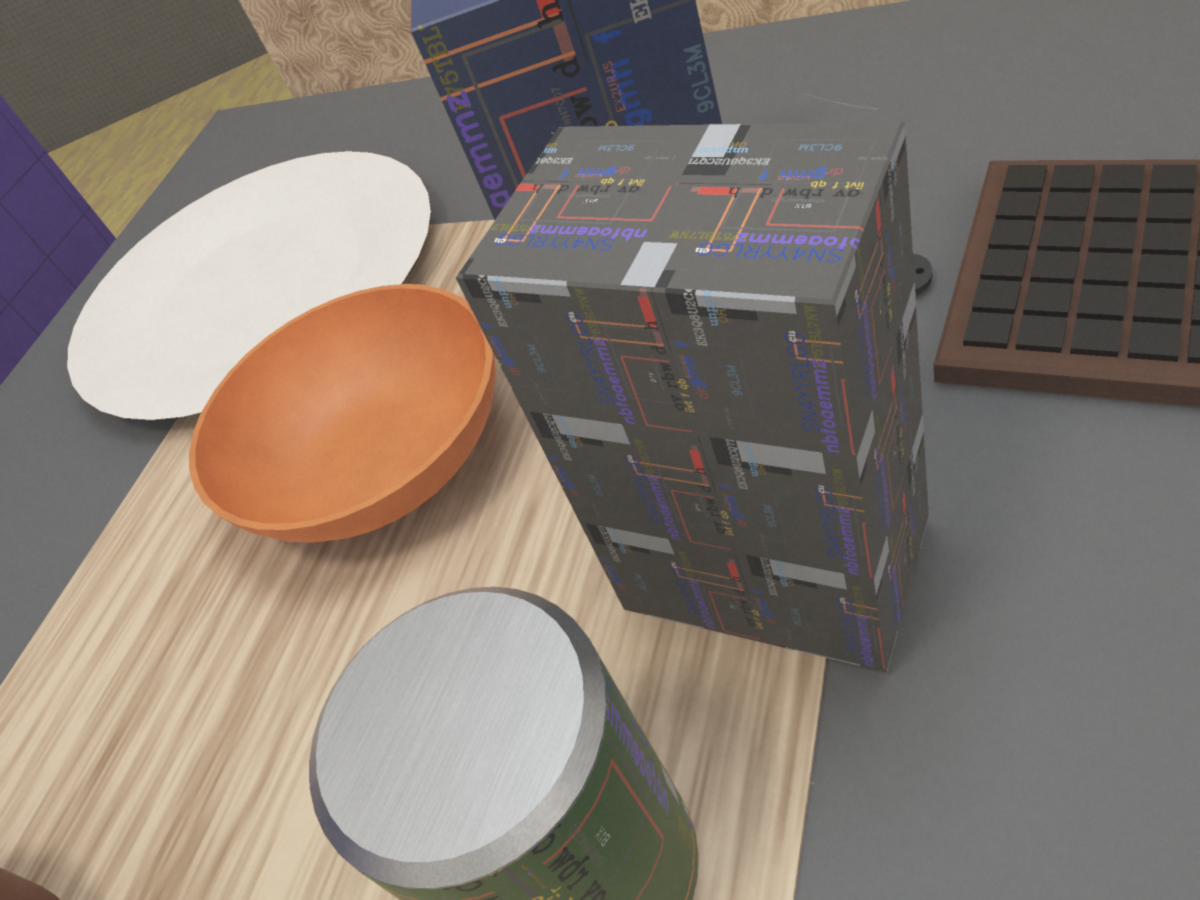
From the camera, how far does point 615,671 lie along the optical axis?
34.8cm

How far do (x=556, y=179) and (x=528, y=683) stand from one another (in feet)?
0.426

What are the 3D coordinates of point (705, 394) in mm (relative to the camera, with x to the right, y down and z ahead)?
(26, -14, 242)

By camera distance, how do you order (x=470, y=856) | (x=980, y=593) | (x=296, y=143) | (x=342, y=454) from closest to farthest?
(x=470, y=856) → (x=980, y=593) → (x=342, y=454) → (x=296, y=143)

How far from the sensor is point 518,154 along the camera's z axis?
1.270ft

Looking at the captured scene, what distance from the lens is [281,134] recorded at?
0.709 metres

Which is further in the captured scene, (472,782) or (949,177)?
(949,177)

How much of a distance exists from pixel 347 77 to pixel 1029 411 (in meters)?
0.678

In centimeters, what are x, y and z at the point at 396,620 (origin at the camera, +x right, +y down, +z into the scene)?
(-5.2, 4.3, 24.9)

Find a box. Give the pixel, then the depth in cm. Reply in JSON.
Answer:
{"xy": [724, 369], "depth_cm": 23.2}

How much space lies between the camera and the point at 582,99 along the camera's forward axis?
0.374 m

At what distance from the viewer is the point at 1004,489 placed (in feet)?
1.162

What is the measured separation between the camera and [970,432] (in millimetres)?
374

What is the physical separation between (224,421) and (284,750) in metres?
0.160

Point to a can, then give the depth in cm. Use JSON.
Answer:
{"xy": [495, 762], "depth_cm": 21.6}

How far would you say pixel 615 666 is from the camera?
349 mm

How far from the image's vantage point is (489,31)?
351 millimetres

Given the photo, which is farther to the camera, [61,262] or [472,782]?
[61,262]

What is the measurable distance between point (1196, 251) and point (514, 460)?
285 mm
